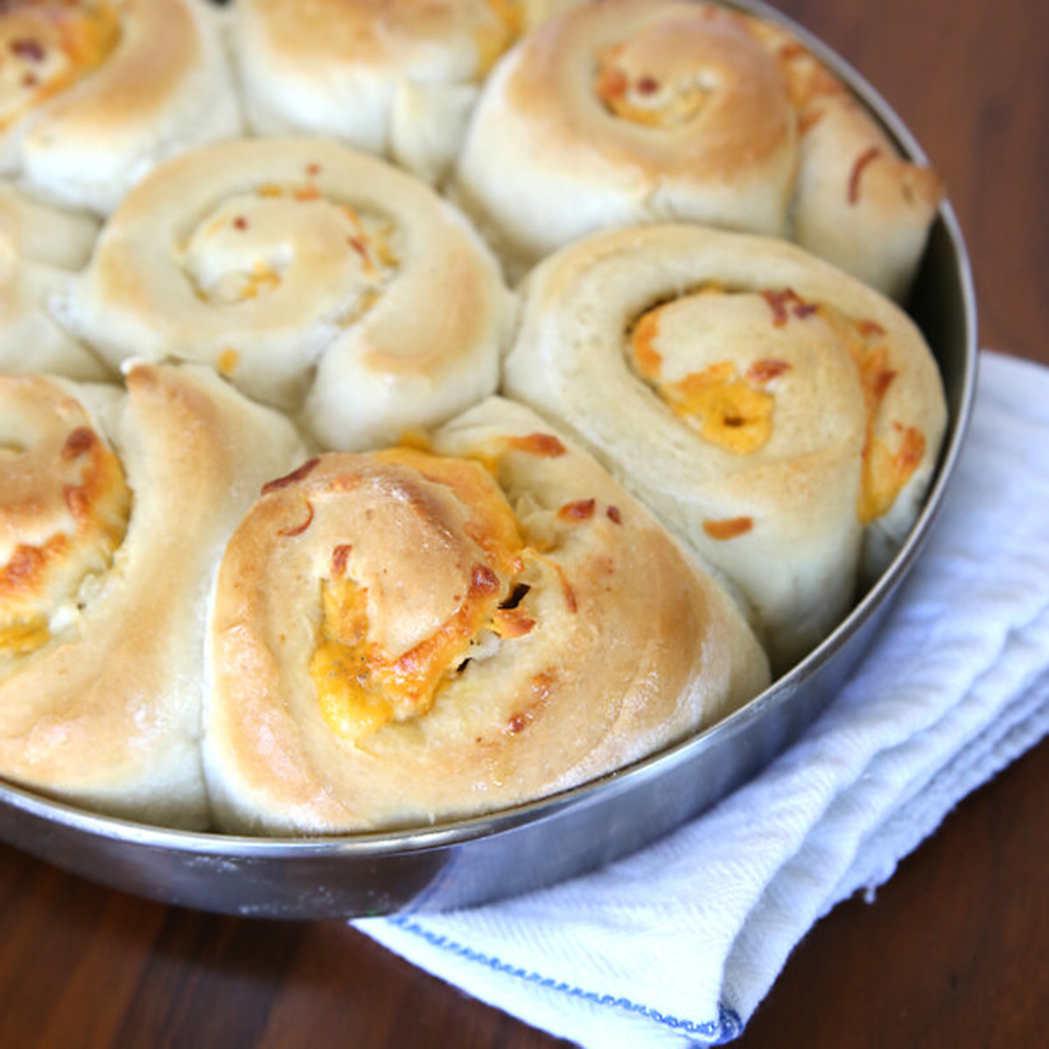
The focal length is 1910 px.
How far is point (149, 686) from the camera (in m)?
0.318
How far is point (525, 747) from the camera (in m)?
0.309
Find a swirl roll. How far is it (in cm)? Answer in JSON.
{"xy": [451, 635], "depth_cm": 30.9}
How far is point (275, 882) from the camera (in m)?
0.313
